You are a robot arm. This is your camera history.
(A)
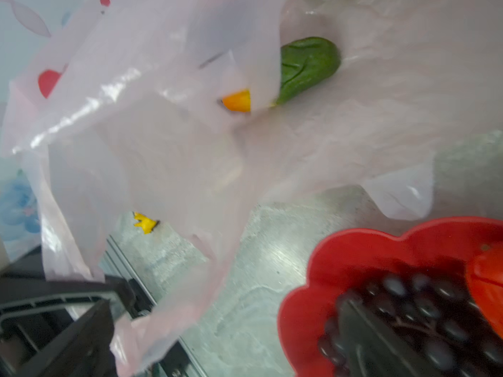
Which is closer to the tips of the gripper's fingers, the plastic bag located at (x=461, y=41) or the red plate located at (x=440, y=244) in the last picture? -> the red plate
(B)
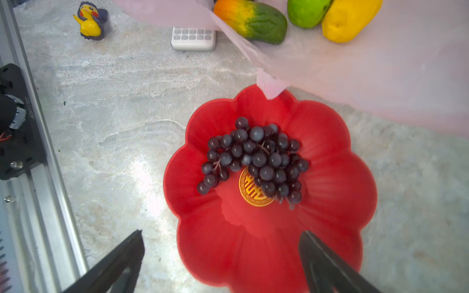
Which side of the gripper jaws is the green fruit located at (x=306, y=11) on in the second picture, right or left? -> right
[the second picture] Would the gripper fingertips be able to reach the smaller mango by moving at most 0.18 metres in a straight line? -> nope
